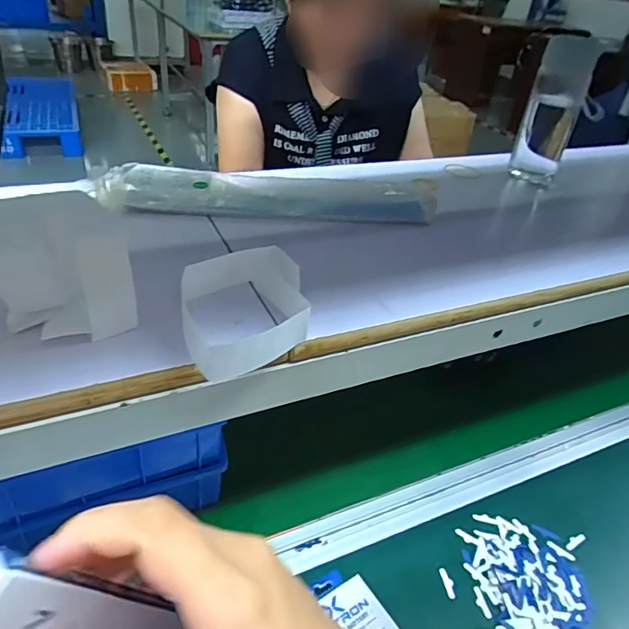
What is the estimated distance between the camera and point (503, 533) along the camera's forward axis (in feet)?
1.66

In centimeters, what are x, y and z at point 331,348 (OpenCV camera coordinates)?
(1.2, 2.4, 35.9)

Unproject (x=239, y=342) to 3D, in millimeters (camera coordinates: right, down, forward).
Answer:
(-46, 18, 322)

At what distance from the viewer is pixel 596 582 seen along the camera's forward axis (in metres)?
0.47

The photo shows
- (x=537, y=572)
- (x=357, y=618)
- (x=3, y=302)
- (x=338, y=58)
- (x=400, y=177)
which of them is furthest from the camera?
(x=338, y=58)

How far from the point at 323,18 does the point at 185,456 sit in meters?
0.77

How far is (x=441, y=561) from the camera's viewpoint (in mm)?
477

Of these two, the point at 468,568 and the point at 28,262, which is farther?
the point at 468,568

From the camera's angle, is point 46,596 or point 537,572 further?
point 537,572

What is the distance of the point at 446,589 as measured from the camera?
457 millimetres

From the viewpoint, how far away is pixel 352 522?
508mm

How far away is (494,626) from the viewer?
17.27 inches

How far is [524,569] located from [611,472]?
0.872 ft

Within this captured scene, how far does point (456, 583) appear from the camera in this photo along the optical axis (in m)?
0.46

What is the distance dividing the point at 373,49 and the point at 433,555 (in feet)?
2.72

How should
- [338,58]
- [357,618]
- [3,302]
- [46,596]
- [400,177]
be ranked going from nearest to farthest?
[46,596]
[3,302]
[357,618]
[400,177]
[338,58]

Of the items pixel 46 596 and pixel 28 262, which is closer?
pixel 46 596

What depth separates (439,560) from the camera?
0.48 m

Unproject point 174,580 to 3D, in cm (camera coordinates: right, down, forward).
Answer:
(-4.4, 8.4, 16.2)

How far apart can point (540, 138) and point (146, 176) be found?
448 millimetres

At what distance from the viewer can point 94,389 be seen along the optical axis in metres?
0.30

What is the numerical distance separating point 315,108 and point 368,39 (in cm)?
16.8

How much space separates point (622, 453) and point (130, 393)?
2.117 ft
